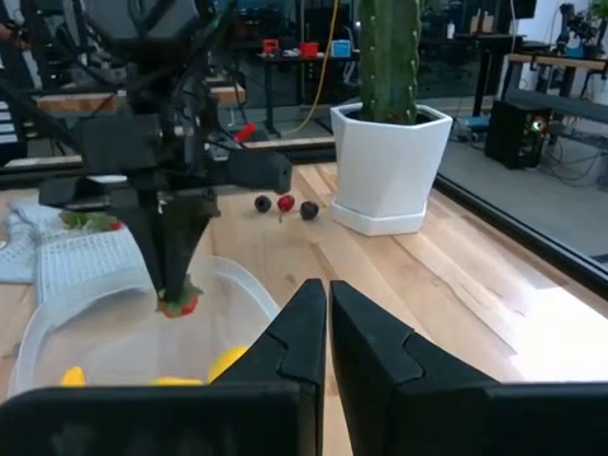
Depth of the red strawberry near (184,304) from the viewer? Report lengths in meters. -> 0.31 meters
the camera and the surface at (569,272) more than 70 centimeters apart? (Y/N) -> N
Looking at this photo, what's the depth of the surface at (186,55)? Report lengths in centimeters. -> 26 centimeters
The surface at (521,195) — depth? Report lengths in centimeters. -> 267 centimeters
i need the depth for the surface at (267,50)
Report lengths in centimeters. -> 341 centimeters
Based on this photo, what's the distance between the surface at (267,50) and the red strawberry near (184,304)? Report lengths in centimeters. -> 347 centimeters
